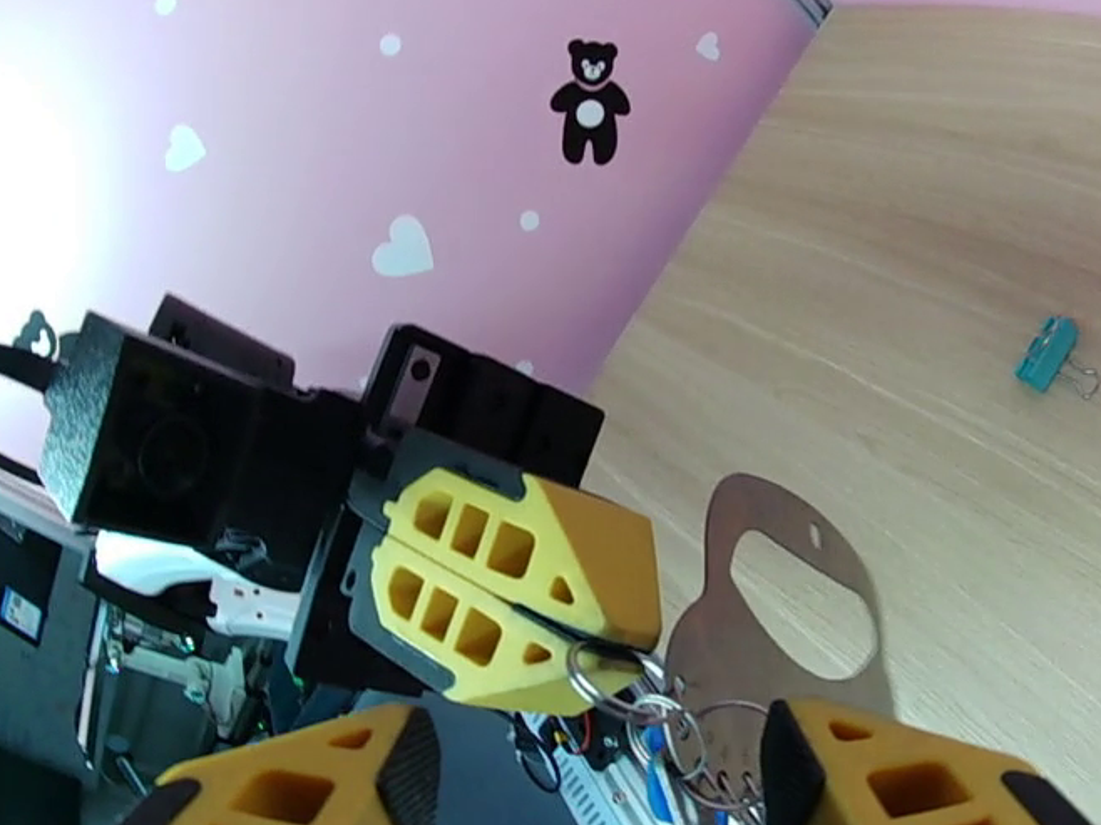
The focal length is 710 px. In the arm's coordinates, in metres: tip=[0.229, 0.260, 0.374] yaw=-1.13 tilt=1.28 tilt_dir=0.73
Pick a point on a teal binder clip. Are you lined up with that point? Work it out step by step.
Teal binder clip: pixel (1048, 357)
Going straight down, the gripper lands at: (1045, 759)
Error right in the picture ≈ 0.080 m
Error up in the picture ≈ 0.243 m
Picture right, in the arm's axes = (cos(yaw), sin(yaw)) = (cos(-1.13), sin(-1.13)) = (0.427, -0.904)
Picture up, in the arm's axes = (-sin(yaw), cos(yaw)) = (0.904, 0.427)
Move = error right × picture right + error up × picture up = 0.080 × (0.427, -0.904) + 0.243 × (0.904, 0.427) = (0.254, 0.031) m
Target = tip + move = (0.229, 0.260) + (0.254, 0.031) = (0.483, 0.291) m
Length of the move = √(0.254² + 0.031²) = 0.256 m
Lined up (within 0.02 m)? 0.256 ≥ 0.02, so no
